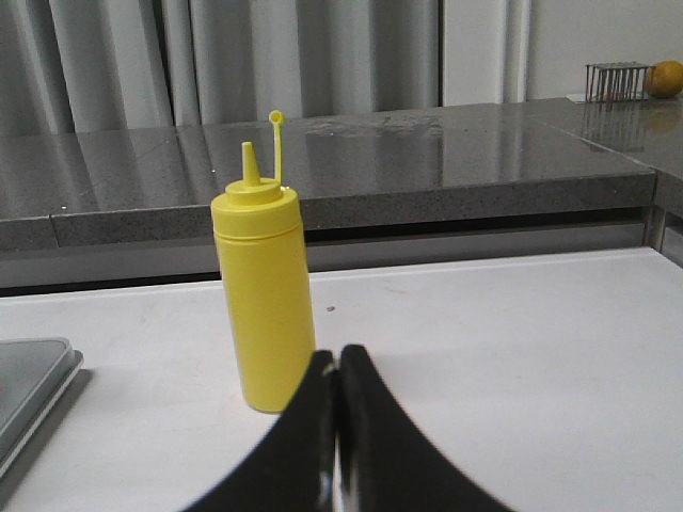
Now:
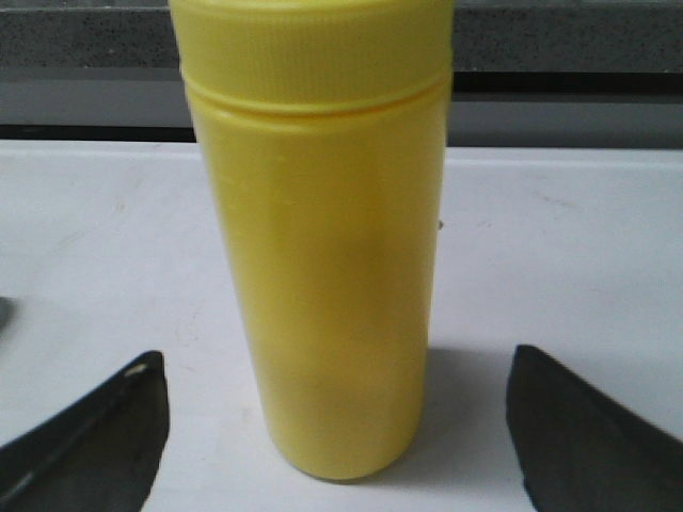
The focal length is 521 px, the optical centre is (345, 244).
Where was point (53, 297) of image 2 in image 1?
[113, 366]
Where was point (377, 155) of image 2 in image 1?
[277, 251]
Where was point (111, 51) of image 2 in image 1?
[136, 232]
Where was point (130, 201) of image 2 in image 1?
[149, 317]
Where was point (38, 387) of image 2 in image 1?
[116, 403]
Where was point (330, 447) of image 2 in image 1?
[273, 387]
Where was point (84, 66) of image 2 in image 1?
[118, 242]
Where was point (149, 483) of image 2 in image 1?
on the gripper
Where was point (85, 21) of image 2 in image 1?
[122, 217]
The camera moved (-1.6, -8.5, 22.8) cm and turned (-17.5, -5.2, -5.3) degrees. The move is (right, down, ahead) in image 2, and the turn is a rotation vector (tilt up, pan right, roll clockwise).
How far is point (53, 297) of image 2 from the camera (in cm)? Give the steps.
Same point in image 1: (113, 366)
Lens distortion: small
Without the rotation = (113, 366) rotated by (17.5, 5.2, 5.3) degrees = (169, 185)
Disparity in x = 169 - 53 = 116 px
Pixels from centre = 169 - 345 = -176 px
Depth = (focal length * move right - pixels from centre * move ahead) / disparity = (521 * (-1.6) - (-176) * 22.8) / 116 = (-833.6 - (-4012.8)) / 116 = 3179.2 / 116 = 27.4 cm
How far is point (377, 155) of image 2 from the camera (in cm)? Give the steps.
Same point in image 1: (277, 251)
Lens distortion: small
Without the rotation = (277, 251) rotated by (17.5, 5.2, 5.3) degrees = (330, 84)
Disparity in y = 84 - 155 = -71 px
Pixels from centre = 84 - 244 = -160 px
Depth = (focal length * move down - pixels from centre * move ahead) / disparity = (521 * (-8.5) - (-160) * 22.8) / (-71) = (-4428.5 - (-3648)) / (-71) = -780.5 / (-71) = 11.0 cm
